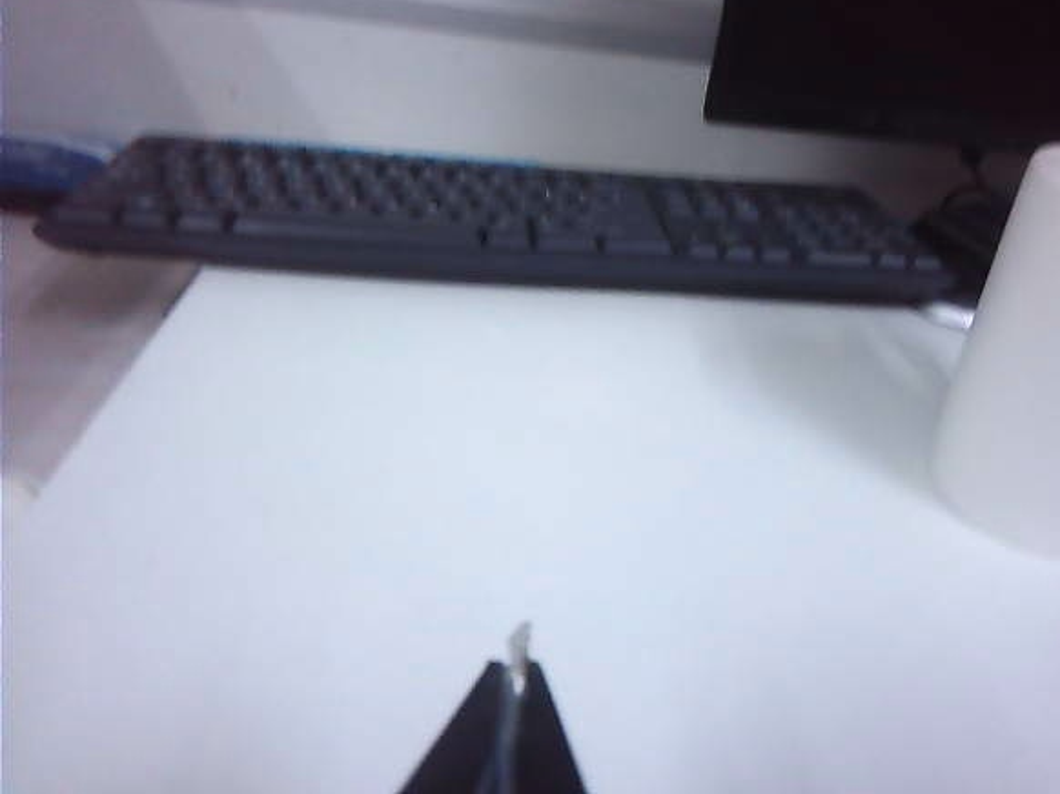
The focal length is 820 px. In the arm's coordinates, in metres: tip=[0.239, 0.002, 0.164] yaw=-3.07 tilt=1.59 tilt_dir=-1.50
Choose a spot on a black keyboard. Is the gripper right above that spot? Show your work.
Black keyboard: at (248, 203)
Going straight down, the gripper lands: below the picture
Offset right in the picture ≈ -0.140 m
Offset up in the picture ≈ 0.287 m
Picture right, in the arm's axes = (cos(yaw), sin(yaw)) = (cos(-3.07), sin(-3.07)) = (-0.997, -0.072)
Picture up, in the arm's axes = (-sin(yaw), cos(yaw)) = (0.072, -0.997)
Move = offset right · picture right + offset up · picture up = -0.140 · (-0.997, -0.072) + 0.287 · (0.072, -0.997) = (0.160, -0.276) m
Goal = tip + move = (0.239, 0.002) + (0.160, -0.276) = (0.399, -0.274) m
Distance to move = √(0.160² + (-0.276)²) = 0.319 m
Lined up (within 0.02 m)? 0.319 ≥ 0.02, so no
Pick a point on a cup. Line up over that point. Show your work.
Cup: at (1049, 443)
Going straight down, the gripper lands: below the picture
Offset right in the picture ≈ 0.168 m
Offset up in the picture ≈ 0.168 m
Picture right, in the arm's axes = (cos(yaw), sin(yaw)) = (cos(-3.07), sin(-3.07)) = (-0.997, -0.072)
Picture up, in the arm's axes = (-sin(yaw), cos(yaw)) = (0.072, -0.997)
Move = offset right · picture right + offset up · picture up = 0.168 · (-0.997, -0.072) + 0.168 · (0.072, -0.997) = (-0.155, -0.180) m
Goal = tip + move = (0.239, 0.002) + (-0.155, -0.180) = (0.084, -0.178) m
Distance to move = √((-0.155)² + (-0.180)²) = 0.238 m
Already lined up (within 0.02 m)? 0.238 ≥ 0.02, so no
